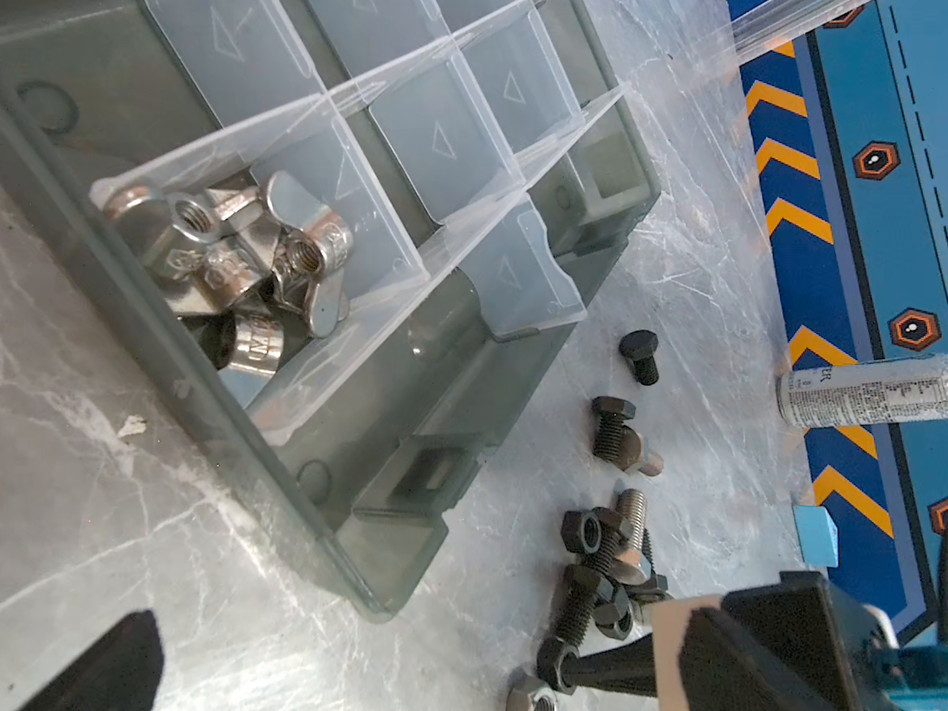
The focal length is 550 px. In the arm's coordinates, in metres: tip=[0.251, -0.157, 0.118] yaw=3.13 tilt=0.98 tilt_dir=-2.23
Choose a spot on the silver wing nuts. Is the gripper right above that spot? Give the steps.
Silver wing nuts: pixel (229, 258)
Where the gripper would land: (188, 579)
Gap right in the image ≈ -0.006 m (measured parallel to the ground, though from here the point appears right of the landing spot)
Gap up in the image ≈ 0.090 m
Image right, in the arm's axes = (cos(yaw), sin(yaw)) = (cos(3.13), sin(3.13)) = (-1.000, 0.012)
Image up, in the arm's axes = (-sin(yaw), cos(yaw)) = (-0.012, -1.000)
Move = gap right × image right + gap up × image up = -0.006 × (-1.000, 0.012) + 0.090 × (-0.012, -1.000) = (0.005, -0.090) m
New position = tip + move = (0.251, -0.157) + (0.005, -0.090) = (0.256, -0.247) m
Distance to move = √(0.005² + (-0.090)²) = 0.090 m
Lined up (within 0.02 m)? 0.090 ≥ 0.02, so no
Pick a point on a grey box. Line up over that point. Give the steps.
Grey box: pixel (61, 47)
Where the gripper would land: (188, 579)
Gap right in the image ≈ -0.056 m
Gap up in the image ≈ 0.149 m
Image right, in the arm's axes = (cos(yaw), sin(yaw)) = (cos(3.13), sin(3.13)) = (-1.000, 0.012)
Image up, in the arm's axes = (-sin(yaw), cos(yaw)) = (-0.012, -1.000)
Move = gap right × image right + gap up × image up = -0.056 × (-1.000, 0.012) + 0.149 × (-0.012, -1.000) = (0.054, -0.150) m
New position = tip + move = (0.251, -0.157) + (0.054, -0.150) = (0.305, -0.307) m
Distance to move = √(0.054² + (-0.150)²) = 0.159 m
Already lined up (within 0.02 m)? 0.159 ≥ 0.02, so no
